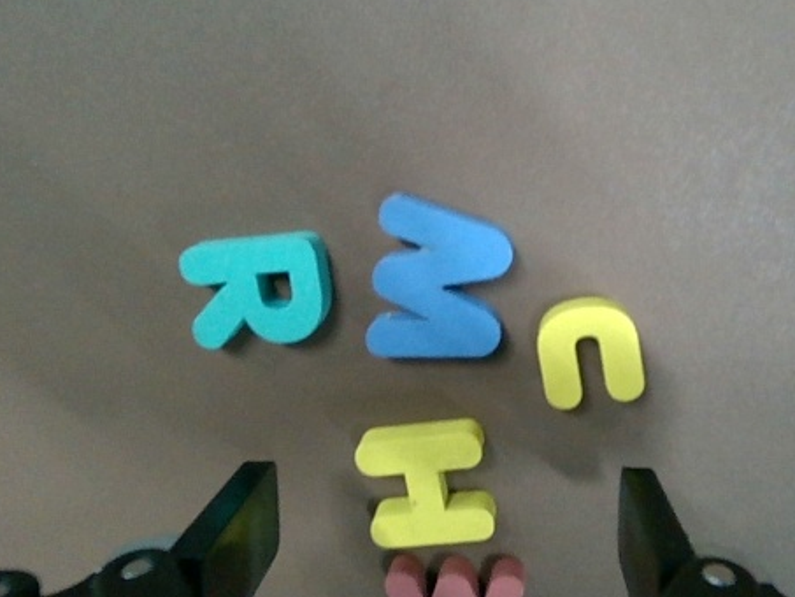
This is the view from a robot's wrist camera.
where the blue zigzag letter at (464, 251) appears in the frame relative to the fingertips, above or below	Above.
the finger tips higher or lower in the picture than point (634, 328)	Lower.
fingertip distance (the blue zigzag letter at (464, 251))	63 mm.
